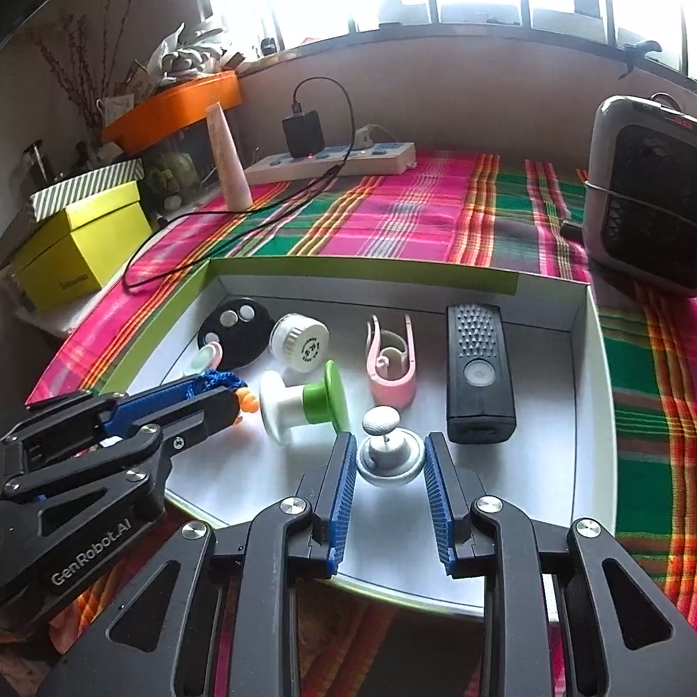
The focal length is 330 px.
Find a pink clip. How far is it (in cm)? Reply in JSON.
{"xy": [392, 370], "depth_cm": 15.0}
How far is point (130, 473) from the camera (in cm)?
7.2
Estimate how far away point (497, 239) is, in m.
0.23
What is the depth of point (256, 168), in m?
0.41
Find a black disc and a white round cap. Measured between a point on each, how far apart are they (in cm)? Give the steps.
Black disc: at (236, 330), depth ≈ 17.0 cm
White round cap: at (301, 340), depth ≈ 15.3 cm
Offset in the image plane ≈ 4.4 cm
Depth offset = 17.0 - 15.3 = 1.7 cm
Straight-line distance = √(offset in the image plane² + depth offset²) = √(4.4² + 1.7²) = 4.7 cm
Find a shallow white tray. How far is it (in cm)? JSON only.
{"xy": [595, 375], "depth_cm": 11.6}
